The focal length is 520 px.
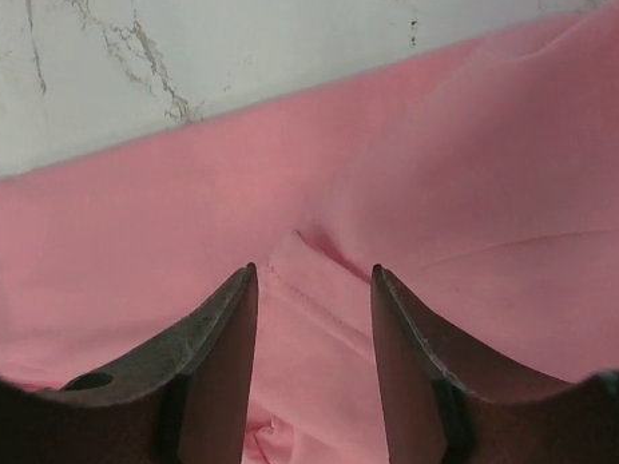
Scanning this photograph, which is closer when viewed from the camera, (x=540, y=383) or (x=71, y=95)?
(x=540, y=383)

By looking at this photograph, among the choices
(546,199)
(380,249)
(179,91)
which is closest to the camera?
(546,199)

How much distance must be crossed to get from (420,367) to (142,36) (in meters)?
0.217

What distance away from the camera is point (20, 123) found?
0.290 meters

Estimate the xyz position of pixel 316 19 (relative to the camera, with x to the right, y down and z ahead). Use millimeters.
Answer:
(3, -83, 200)

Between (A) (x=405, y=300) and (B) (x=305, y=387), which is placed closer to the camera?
(A) (x=405, y=300)

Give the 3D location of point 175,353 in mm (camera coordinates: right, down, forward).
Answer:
(-23, 21, 90)

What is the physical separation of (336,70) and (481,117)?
0.062m

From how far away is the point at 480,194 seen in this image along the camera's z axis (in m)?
0.169

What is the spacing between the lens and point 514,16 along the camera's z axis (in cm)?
16.8

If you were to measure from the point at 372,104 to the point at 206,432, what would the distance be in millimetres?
140

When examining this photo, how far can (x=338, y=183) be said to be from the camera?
0.660 ft

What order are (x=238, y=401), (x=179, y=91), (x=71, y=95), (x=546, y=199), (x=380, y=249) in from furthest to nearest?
(x=71, y=95)
(x=179, y=91)
(x=380, y=249)
(x=546, y=199)
(x=238, y=401)

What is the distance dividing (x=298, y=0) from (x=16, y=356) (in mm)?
263

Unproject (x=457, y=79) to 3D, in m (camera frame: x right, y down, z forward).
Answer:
(0.050, -0.051, 0.171)

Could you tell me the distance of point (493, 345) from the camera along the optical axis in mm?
183

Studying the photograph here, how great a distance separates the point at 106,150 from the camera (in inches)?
10.28

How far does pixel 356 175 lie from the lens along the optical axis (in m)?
0.196

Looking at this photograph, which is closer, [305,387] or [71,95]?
[305,387]

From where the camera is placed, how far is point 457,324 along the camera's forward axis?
0.606 feet

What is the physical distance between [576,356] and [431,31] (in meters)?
0.121

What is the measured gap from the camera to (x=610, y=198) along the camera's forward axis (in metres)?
0.155

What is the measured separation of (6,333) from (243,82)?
0.727ft
